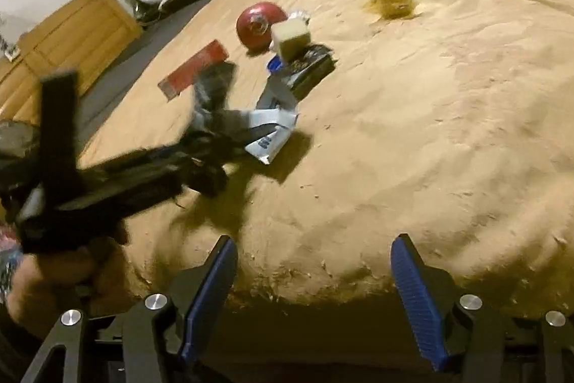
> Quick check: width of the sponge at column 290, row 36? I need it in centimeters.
4.2
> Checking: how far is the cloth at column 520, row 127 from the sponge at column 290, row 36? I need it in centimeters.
24.6
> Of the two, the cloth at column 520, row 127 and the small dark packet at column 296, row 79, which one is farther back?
small dark packet
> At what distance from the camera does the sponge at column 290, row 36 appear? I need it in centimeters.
31.9
